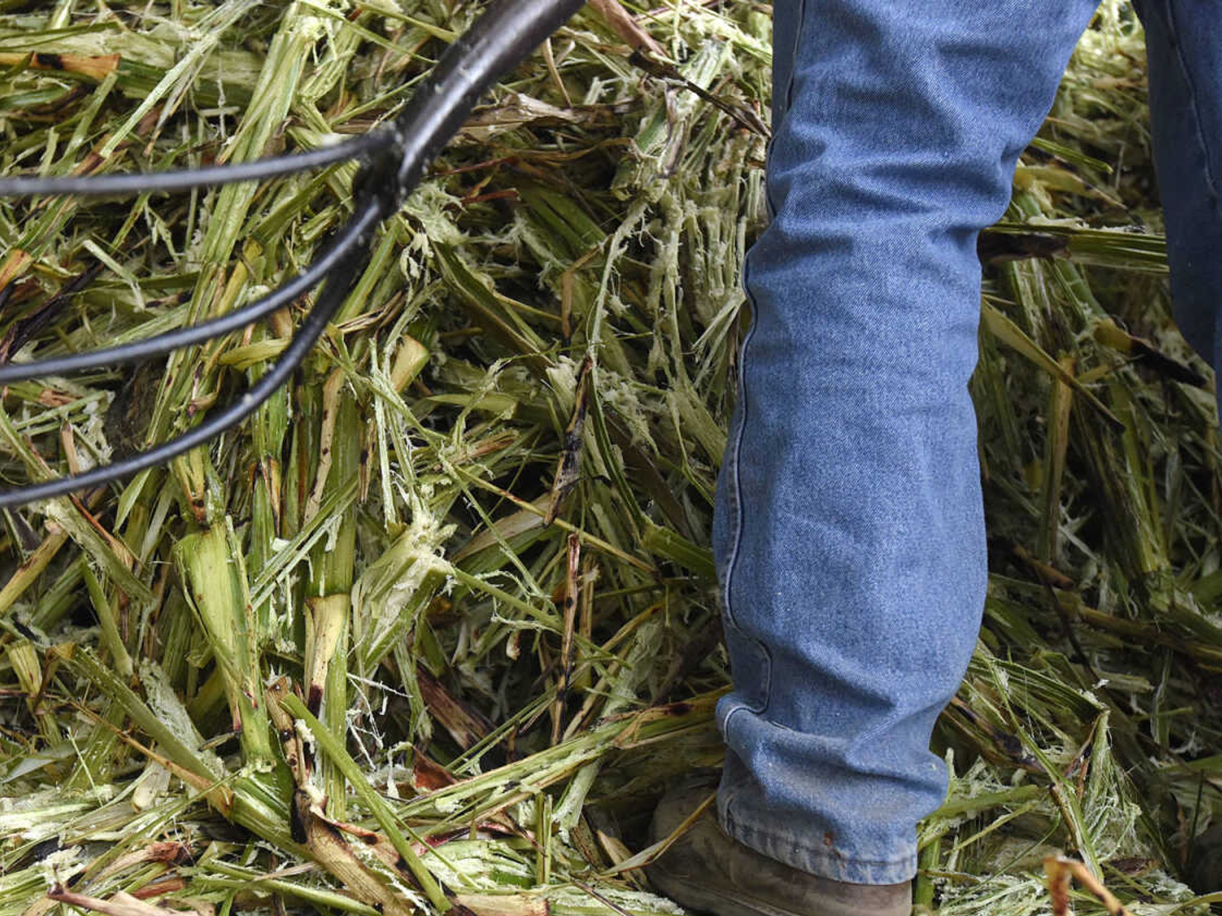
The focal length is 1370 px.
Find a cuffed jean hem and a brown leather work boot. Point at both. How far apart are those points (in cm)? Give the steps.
Cuffed jean hem: pixel (794, 836), depth ≈ 77.1 cm
Brown leather work boot: pixel (781, 904), depth ≈ 78.2 cm
Difference across the image ≈ 4.1 cm
Depth difference = 78.2 - 77.1 = 1.1 cm
Distance = sqrt(difference across the image^2 + depth difference^2) = sqrt(4.1^2 + 1.1^2) = 4.2 cm
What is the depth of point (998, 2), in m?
0.708
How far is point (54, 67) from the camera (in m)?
1.088
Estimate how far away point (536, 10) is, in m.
0.668
